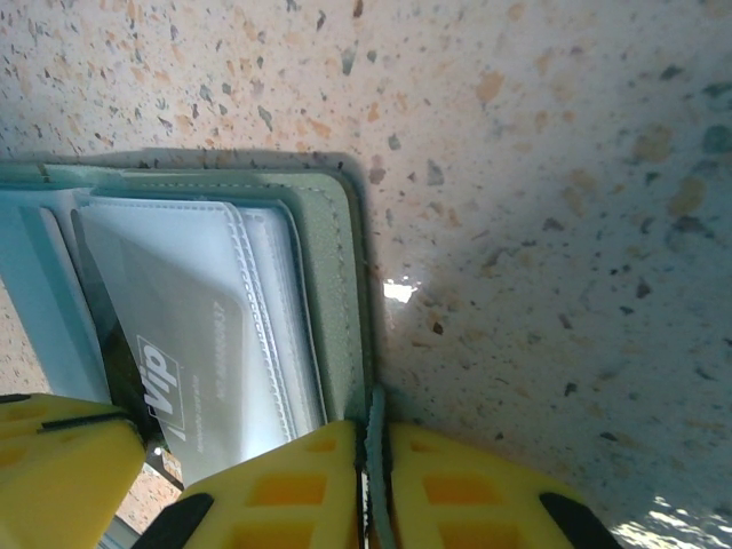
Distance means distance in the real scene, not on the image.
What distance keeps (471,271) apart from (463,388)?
22 millimetres

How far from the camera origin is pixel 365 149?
0.228ft

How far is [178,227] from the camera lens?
0.086 metres

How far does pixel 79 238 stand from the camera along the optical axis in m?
0.112

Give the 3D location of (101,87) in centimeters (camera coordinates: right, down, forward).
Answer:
(-6.0, -4.3, 10.0)

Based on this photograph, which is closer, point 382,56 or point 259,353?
point 382,56

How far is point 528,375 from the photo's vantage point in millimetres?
70

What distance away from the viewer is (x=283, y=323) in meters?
0.084

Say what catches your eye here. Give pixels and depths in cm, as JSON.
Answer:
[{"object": "open card holder", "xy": [332, 286], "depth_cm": 7.9}, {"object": "table", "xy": [549, 172], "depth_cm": 5.7}]

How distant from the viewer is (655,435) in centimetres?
6.2

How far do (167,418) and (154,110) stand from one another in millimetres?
80

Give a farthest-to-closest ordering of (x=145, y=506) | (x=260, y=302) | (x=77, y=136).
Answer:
(x=145, y=506) → (x=77, y=136) → (x=260, y=302)

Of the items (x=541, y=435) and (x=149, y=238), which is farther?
(x=149, y=238)

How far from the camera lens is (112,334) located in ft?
0.397

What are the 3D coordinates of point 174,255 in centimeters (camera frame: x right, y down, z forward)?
(-3.9, -0.5, 9.1)

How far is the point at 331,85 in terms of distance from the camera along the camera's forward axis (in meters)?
0.068

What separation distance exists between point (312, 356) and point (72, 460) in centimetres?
7.1

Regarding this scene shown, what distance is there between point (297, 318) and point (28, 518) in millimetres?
78
